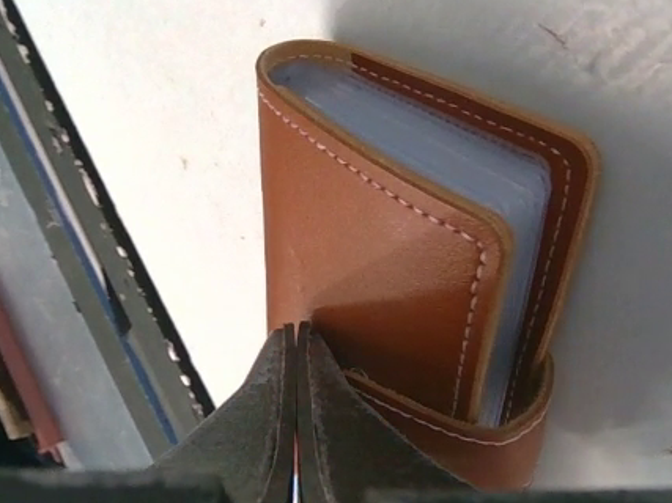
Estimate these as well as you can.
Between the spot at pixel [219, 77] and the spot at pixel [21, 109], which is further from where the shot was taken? The spot at pixel [21, 109].
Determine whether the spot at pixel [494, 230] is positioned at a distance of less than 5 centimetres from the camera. No.
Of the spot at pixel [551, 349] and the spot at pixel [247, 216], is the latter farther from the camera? Yes.
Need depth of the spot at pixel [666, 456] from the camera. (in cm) 11.8 centimetres.
